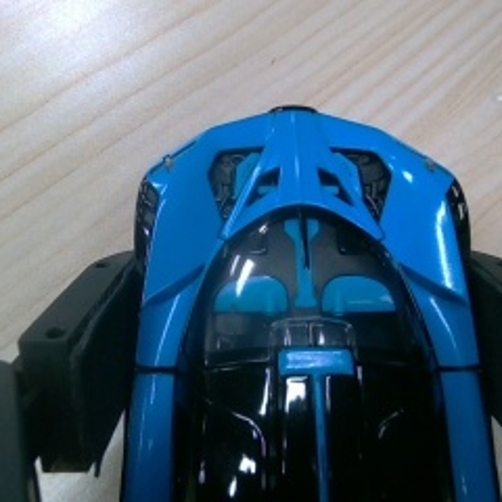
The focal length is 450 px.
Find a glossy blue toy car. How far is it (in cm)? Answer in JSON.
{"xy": [306, 402], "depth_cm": 7.0}
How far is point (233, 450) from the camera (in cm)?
6.9
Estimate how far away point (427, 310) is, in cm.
7.8
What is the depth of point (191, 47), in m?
0.141
